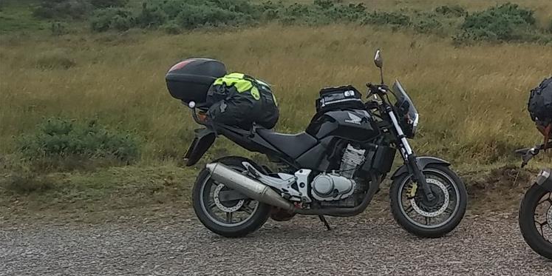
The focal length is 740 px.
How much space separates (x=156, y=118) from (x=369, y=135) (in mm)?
5662

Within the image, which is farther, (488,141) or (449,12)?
(449,12)

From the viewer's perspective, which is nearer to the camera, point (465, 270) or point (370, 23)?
point (465, 270)

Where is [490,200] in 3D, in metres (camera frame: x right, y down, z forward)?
(1.75, 0.51, 6.08)

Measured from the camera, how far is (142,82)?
13.5m

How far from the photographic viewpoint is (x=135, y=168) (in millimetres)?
7747

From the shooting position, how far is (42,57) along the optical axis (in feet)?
61.4

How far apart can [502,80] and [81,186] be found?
23.4ft

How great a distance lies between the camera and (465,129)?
8.88 meters

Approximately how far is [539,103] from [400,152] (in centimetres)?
106

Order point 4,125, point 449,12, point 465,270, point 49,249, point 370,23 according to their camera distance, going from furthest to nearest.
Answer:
point 449,12 → point 370,23 → point 4,125 → point 49,249 → point 465,270

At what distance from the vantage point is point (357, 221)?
578 centimetres

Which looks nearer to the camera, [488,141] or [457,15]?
[488,141]

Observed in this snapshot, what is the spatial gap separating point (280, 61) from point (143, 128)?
597 centimetres

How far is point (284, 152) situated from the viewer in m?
5.48

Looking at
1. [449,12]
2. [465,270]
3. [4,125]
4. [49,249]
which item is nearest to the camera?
[465,270]

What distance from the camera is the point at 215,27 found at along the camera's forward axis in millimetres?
26095

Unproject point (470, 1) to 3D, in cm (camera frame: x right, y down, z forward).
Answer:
(815, -570, 3118)

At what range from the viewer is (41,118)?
10.8 m

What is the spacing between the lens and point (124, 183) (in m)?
7.22

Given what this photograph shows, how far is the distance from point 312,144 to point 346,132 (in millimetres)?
274

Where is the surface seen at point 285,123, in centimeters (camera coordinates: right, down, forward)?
(13, -18, 976)

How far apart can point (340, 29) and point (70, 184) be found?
15524mm
